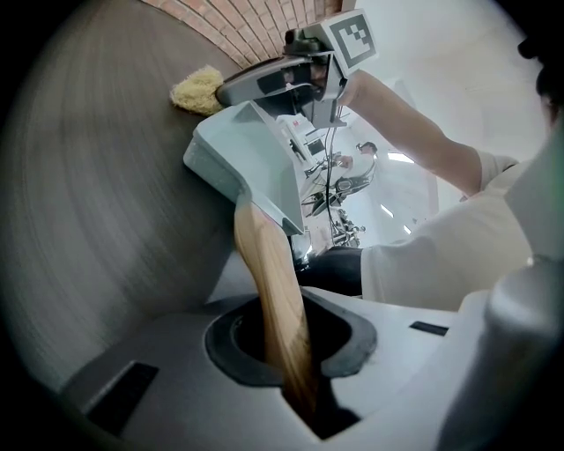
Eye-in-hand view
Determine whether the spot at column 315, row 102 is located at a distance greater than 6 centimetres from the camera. yes
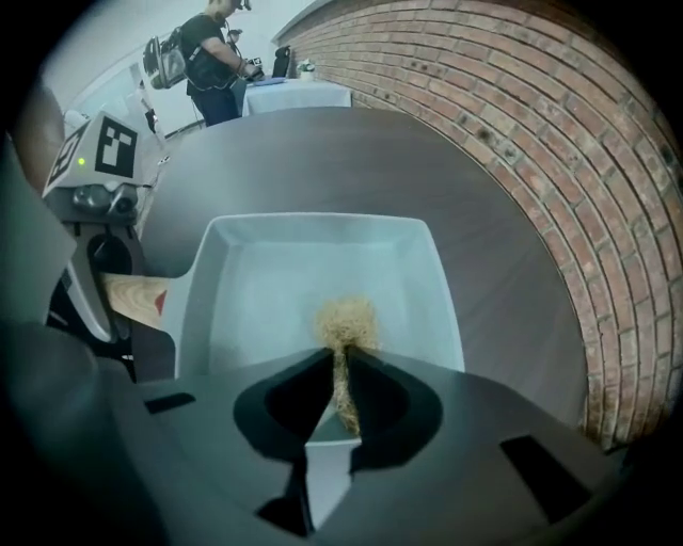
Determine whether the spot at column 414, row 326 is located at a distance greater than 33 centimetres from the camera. no
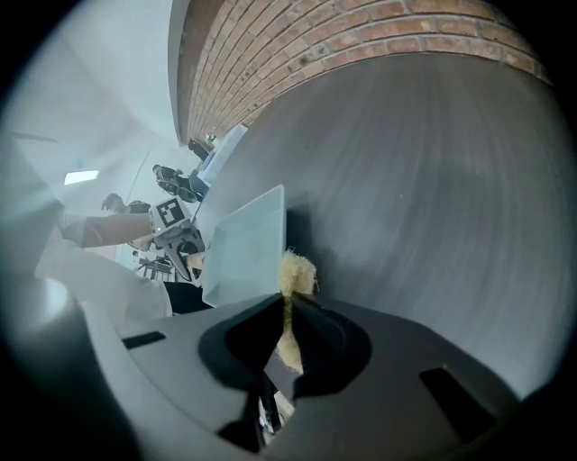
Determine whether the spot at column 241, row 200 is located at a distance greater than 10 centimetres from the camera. yes
